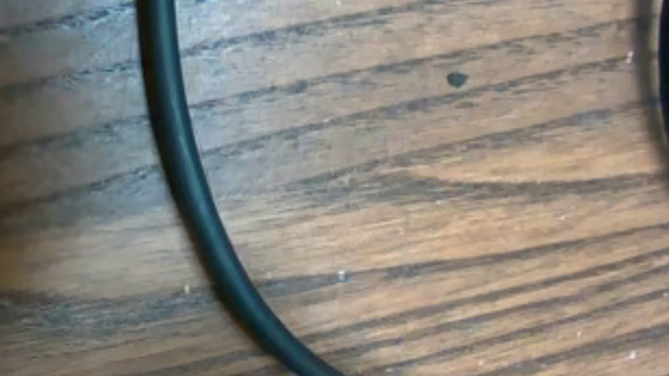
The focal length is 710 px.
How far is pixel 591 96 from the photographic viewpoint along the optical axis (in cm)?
12.5

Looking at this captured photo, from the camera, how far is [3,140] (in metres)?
0.081

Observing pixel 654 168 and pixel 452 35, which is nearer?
pixel 452 35

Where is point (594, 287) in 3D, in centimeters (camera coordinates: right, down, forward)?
(4.6, 1.8, 13.4)

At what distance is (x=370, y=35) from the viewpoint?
10.3cm

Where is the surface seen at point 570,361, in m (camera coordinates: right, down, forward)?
(0.042, 0.032, 0.134)

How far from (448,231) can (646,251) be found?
0.045 metres

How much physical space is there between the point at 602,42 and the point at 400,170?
0.042 m

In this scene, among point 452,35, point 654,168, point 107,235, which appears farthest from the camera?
point 654,168

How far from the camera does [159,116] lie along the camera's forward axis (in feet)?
0.291

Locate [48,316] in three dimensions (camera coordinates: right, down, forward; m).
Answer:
(-0.037, 0.017, 0.087)

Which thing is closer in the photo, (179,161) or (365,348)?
(179,161)

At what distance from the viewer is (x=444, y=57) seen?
11.0cm

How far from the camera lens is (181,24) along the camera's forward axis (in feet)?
0.293

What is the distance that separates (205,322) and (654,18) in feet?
0.298

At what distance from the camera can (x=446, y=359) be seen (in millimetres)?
120

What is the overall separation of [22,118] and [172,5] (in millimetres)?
23

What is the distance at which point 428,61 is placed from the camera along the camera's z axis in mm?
109

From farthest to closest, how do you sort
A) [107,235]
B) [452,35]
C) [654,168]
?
[654,168]
[452,35]
[107,235]

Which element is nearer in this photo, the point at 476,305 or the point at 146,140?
the point at 146,140

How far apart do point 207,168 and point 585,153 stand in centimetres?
6.7

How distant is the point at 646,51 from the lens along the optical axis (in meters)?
0.129

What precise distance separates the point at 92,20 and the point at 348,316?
5.7 cm
